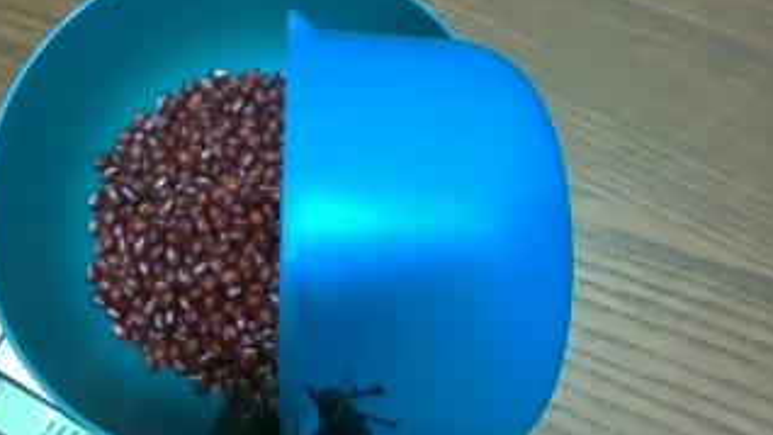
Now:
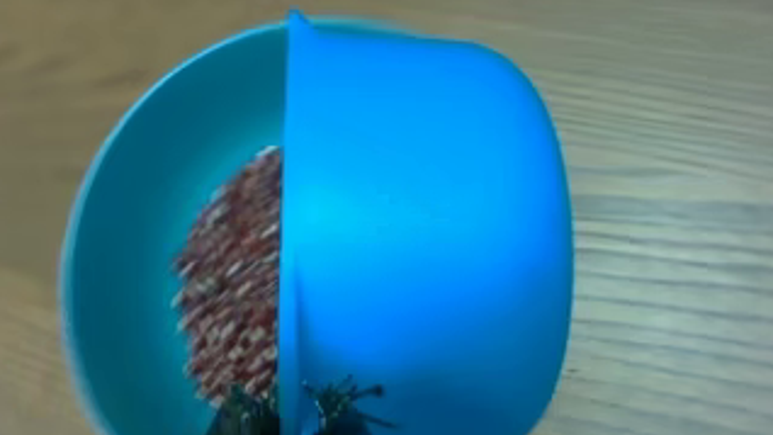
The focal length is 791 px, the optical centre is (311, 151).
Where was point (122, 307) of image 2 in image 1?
[37, 192]
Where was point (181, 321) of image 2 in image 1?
[93, 222]
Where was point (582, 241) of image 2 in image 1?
hidden
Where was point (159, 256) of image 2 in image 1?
[83, 149]
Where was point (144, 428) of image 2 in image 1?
[37, 322]
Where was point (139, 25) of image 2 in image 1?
out of view
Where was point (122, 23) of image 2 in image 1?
out of view
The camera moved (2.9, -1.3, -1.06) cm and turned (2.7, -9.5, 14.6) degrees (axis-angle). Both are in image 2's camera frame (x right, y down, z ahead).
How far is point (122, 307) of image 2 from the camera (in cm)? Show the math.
Match in image 1: (37, 192)
Lens distortion: small
Corrected for the turn = (37, 192) rotated by (-2.7, 9.5, -14.6) degrees = (198, 276)
Parallax in x = 198 - 122 = 76 px
Pixels from centre = 198 - 311 = -113 px
Depth = (focal length · move right - pixels from centre · move ahead) / parallax = (791 · 2.9 - (-113) · (-1.06)) / 76 = (2293.9 - 119.78) / 76 = 2174.12 / 76 = 28.6 cm
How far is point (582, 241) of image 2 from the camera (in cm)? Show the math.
Match in image 1: hidden, so can't triangulate
Depth ≈ 33.0 cm
